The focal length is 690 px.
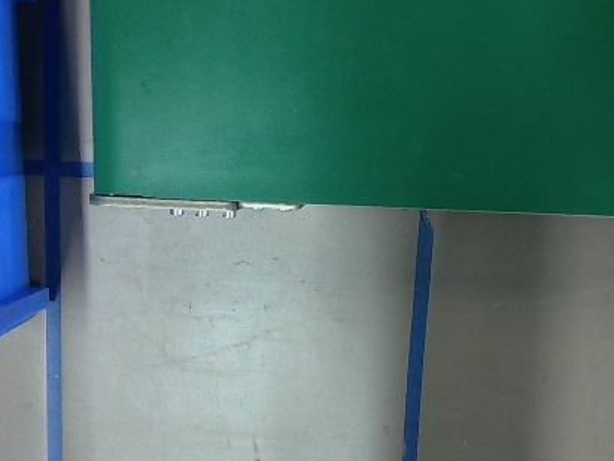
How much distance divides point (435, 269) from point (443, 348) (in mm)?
54

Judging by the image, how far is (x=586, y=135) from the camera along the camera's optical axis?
358 millimetres

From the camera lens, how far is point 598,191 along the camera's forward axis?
36.1 cm

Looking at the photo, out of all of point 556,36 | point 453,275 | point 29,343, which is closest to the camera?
point 556,36

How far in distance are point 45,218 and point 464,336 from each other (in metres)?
0.281

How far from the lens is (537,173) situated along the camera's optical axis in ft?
1.191

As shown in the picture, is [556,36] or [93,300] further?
[93,300]

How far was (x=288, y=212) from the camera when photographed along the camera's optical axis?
44.7 centimetres

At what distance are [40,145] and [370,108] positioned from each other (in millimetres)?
219

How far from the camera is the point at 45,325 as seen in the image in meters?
0.472

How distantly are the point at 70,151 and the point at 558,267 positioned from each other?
12.61 inches

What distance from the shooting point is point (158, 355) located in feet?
1.537

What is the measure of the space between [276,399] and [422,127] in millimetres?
212

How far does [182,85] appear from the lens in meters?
0.373

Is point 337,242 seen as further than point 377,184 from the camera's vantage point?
Yes

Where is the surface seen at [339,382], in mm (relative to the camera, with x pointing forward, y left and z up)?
(460, -21, -102)

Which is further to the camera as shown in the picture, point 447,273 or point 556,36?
point 447,273

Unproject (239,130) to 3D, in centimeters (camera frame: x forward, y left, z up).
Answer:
(37.4, 3.6, 5.3)

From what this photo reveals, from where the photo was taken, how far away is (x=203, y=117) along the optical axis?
0.375 m

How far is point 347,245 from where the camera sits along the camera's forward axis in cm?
44.7

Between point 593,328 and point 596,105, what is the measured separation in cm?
16.0

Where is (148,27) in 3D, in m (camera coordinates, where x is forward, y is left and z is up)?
(0.371, 0.082, 0.105)

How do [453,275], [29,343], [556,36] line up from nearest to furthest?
[556,36] < [453,275] < [29,343]
